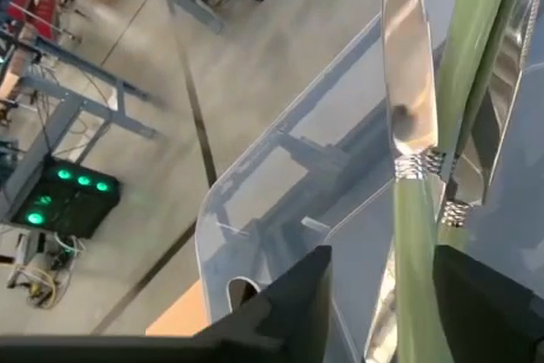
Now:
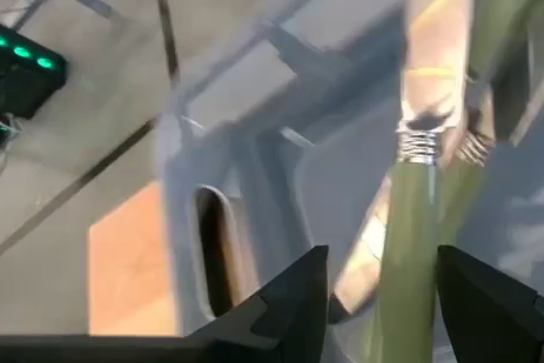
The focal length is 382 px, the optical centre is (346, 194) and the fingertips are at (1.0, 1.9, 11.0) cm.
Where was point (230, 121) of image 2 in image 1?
[258, 217]
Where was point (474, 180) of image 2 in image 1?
[459, 238]
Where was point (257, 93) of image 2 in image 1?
[277, 191]
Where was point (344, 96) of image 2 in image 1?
[349, 184]
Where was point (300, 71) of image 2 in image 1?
[310, 167]
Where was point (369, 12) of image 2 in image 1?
[359, 112]
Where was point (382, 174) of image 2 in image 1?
[389, 239]
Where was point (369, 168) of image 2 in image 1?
[378, 238]
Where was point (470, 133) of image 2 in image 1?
[450, 202]
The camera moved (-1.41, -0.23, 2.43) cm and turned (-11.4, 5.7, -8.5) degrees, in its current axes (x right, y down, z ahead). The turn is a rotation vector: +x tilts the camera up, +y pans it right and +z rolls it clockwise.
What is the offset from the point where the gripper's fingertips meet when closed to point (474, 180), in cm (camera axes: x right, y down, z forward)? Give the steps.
Match in image 1: (459, 238)
Lens distortion: small
Without the rotation = (459, 238) rotated by (11.4, -5.7, 8.5) degrees = (416, 175)
Shift in x = 416 - 474 = -58 px
Pixels from centre = 416 - 346 = 70 px
Depth = (focal length * move right - pixels from centre * move ahead) / shift = (382 * (-1.41) - 70 * 2.43) / (-58) = (-538.62 - 170.1) / (-58) = -708.72 / (-58) = 12.2 cm
Right of the camera = (x - centre x) * depth / focal length = (474 - 346) * 12.2 / 382 = 4.1 cm
Down from the camera = (y - centre y) * depth / focal length = (180 - 194) * 12.2 / 382 = -0.4 cm
Offset = (right, down, depth) - fingertips = (4.1, -0.4, 12.2) - (1.0, 1.9, 11.0) = (3.1, -2.3, 1.2) cm
Between the fingers? no
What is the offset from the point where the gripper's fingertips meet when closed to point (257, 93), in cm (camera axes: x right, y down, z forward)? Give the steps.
Match in image 1: (277, 191)
Lens distortion: small
Without the rotation = (277, 191) rotated by (11.4, -5.7, 8.5) degrees = (242, 99)
Shift in x = 242 - 257 = -15 px
Pixels from centre = 242 - 346 = -104 px
Depth = (focal length * move right - pixels from centre * move ahead) / shift = (382 * (-1.41) - (-104) * 2.43) / (-15) = (-538.62 - (-252.72)) / (-15) = -285.9 / (-15) = 19.1 cm
Right of the camera = (x - centre x) * depth / focal length = (257 - 346) * 19.1 / 382 = -4.5 cm
Down from the camera = (y - centre y) * depth / focal length = (93 - 194) * 19.1 / 382 = -5.1 cm
Offset = (right, down, depth) - fingertips = (-4.5, -5.1, 19.1) - (1.0, 1.9, 11.0) = (-5.5, -7.0, 8.1) cm
Between the fingers? no
